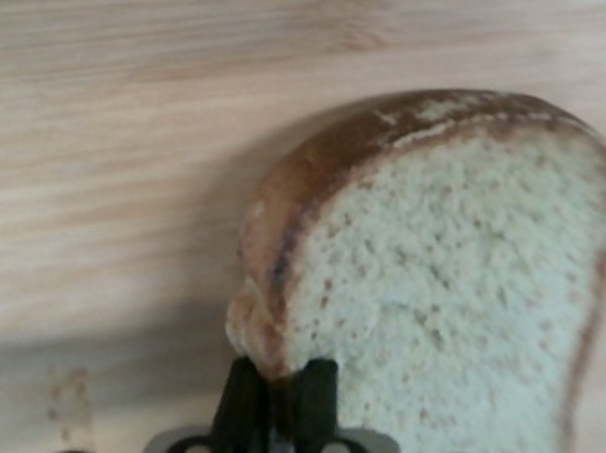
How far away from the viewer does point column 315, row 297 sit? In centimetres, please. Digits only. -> 14.9
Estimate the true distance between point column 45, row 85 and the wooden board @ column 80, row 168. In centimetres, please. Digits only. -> 1.9
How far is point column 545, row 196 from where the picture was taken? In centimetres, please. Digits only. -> 16.4
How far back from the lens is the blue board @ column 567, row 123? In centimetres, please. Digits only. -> Not in view
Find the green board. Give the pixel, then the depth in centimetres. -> No green board in this image
